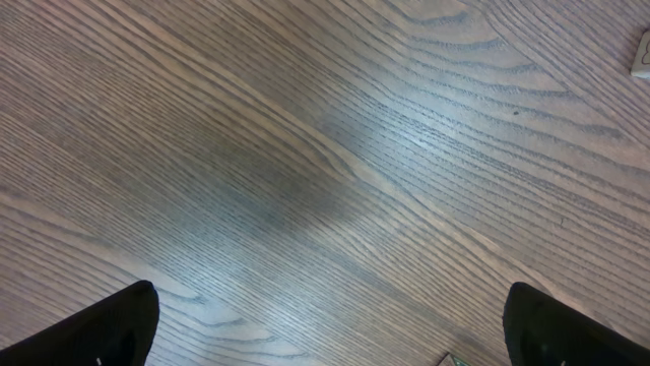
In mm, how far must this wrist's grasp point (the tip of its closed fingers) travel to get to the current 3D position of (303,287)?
176

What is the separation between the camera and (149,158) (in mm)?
239

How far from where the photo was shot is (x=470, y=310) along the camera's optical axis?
0.889ft

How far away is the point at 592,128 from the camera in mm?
239

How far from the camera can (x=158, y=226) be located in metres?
0.251

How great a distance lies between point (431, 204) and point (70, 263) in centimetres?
28.5

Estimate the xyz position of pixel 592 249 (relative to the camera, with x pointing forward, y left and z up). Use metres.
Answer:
(0.261, -0.212, -0.052)

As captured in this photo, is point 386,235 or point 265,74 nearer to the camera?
point 265,74

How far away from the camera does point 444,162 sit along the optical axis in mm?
243

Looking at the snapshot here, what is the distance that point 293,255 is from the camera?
0.257m

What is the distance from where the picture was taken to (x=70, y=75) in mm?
225

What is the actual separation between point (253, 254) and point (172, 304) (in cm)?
8.1

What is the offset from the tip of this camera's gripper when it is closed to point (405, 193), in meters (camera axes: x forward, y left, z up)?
(0.153, -0.060, 0.026)

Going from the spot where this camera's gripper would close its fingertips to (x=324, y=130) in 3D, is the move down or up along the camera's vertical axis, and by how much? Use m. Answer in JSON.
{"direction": "up", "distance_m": 0.072}

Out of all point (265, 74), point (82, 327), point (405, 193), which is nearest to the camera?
point (82, 327)

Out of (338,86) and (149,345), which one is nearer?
(149,345)

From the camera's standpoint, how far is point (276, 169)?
242mm

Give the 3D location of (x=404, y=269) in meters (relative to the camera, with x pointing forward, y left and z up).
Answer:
(0.262, -0.062, -0.068)

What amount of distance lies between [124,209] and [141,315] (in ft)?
0.639

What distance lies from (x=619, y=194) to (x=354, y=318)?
22.7cm

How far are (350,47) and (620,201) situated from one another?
0.779ft

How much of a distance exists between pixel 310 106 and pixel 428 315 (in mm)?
193

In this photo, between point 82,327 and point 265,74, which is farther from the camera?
point 265,74

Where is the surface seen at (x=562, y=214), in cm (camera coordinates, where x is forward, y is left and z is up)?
(25.4, -18.2, -2.3)

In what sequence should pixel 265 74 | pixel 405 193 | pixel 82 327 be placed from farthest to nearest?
pixel 405 193 → pixel 265 74 → pixel 82 327

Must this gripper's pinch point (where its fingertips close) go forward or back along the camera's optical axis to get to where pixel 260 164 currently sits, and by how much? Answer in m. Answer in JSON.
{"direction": "forward", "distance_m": 0.146}

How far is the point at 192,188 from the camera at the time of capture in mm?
244
